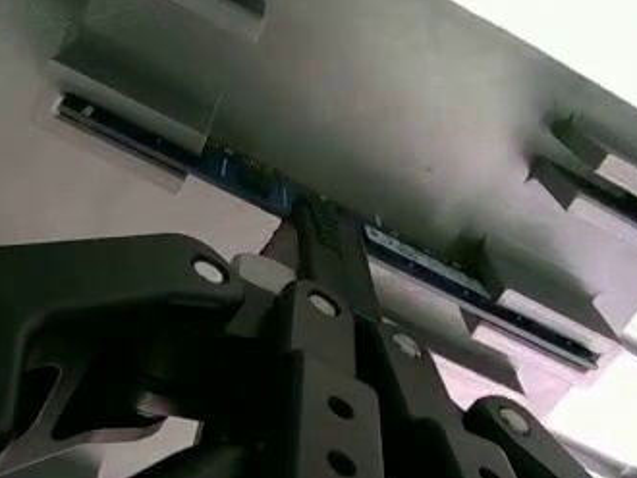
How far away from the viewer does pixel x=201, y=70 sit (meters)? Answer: ~0.177 meters.
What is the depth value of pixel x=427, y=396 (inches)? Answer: ~4.6 inches.
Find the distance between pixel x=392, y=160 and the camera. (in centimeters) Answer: ~18.8 centimeters.
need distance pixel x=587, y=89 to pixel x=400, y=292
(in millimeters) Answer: ~65 millimeters.
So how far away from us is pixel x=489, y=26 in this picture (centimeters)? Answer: ~17.7 centimeters.
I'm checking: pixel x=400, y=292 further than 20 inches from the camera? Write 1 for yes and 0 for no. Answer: 0
